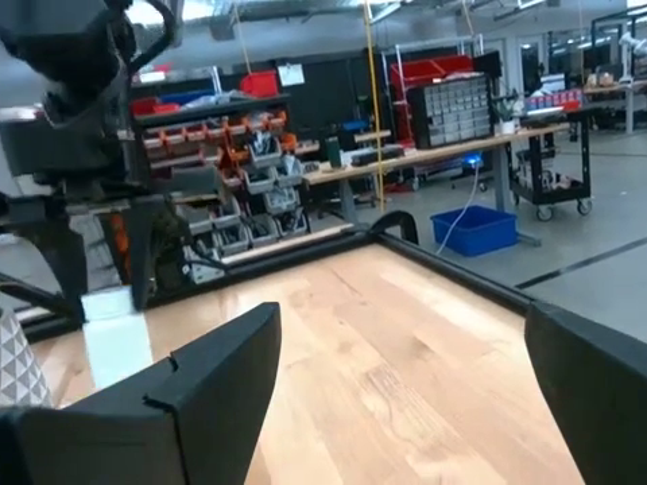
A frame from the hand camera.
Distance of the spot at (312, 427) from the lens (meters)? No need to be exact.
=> 0.37 meters.
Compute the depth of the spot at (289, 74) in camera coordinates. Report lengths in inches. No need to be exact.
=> 179 inches.
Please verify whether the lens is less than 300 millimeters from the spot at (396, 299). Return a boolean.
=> False
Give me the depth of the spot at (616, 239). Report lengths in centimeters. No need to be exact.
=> 257 centimeters.
